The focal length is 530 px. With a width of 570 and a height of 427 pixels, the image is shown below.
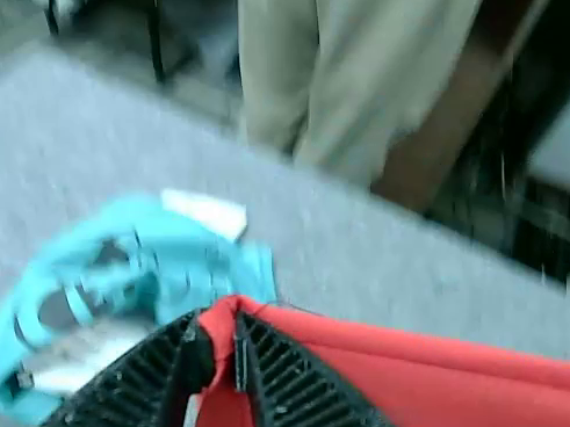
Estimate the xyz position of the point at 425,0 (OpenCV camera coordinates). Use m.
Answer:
(0.156, -0.239, 0.619)

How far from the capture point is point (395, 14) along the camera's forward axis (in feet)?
2.084

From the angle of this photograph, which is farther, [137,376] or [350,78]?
[350,78]

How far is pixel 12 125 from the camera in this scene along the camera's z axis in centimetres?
60.8

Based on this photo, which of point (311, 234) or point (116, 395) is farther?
point (311, 234)

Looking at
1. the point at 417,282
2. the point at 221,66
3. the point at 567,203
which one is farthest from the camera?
the point at 221,66

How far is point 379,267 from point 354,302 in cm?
5.5

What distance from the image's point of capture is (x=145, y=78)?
5.859 ft

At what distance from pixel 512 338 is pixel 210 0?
6.269ft

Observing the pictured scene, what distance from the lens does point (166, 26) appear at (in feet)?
6.382

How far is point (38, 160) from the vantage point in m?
0.573

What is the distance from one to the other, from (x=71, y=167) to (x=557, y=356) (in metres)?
0.522

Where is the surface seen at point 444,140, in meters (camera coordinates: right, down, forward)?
(0.322, -0.147, 1.113)

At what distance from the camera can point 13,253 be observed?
1.576 ft

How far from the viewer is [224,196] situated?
0.577m

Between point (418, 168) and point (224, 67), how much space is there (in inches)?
35.46

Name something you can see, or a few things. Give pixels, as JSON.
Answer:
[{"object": "red shirt", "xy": [441, 414]}, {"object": "crumpled teal shirt", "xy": [117, 297]}]

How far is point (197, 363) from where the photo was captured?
11.7 cm
